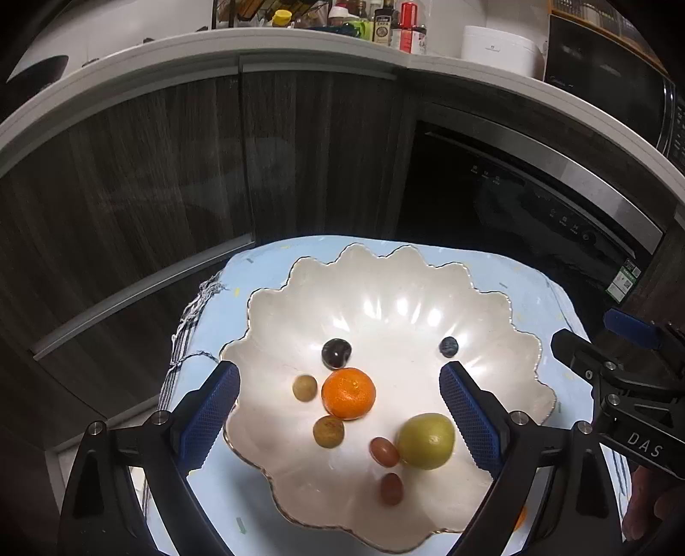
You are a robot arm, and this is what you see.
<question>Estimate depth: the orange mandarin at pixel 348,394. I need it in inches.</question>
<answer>About 7.6 inches</answer>
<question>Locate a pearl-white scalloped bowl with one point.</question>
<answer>492,300</answer>
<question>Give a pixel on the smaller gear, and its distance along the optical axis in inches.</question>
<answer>Not in this picture</answer>
